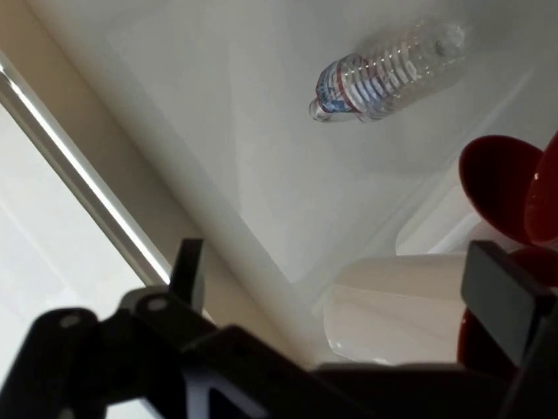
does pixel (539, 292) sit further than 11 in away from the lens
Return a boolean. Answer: false
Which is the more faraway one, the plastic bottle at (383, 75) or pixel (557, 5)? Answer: The plastic bottle at (383, 75) sits farther back.
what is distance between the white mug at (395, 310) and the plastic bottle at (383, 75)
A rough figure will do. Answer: Straight line: 11 in.
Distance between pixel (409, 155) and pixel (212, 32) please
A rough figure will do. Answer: 12 in
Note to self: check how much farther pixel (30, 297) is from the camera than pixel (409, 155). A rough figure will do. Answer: About 17 in further away.
